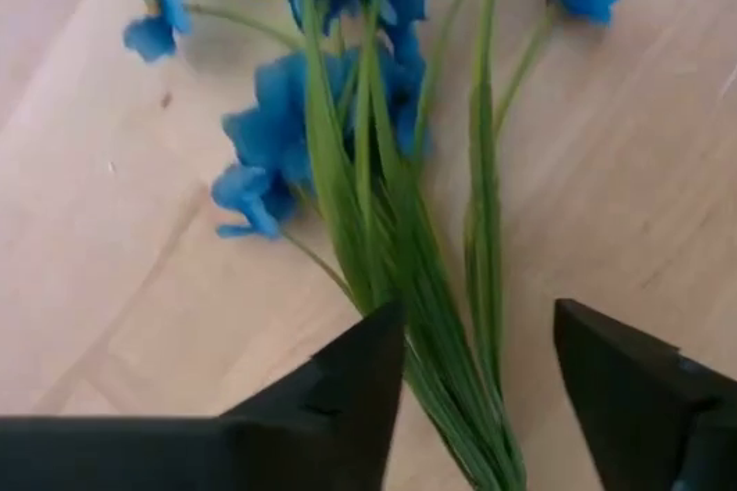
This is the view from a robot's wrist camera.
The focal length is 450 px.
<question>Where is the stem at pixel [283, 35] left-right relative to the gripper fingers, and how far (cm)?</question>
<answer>6.5 left</answer>
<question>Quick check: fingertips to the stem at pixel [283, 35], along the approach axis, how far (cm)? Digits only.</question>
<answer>8.1</answer>
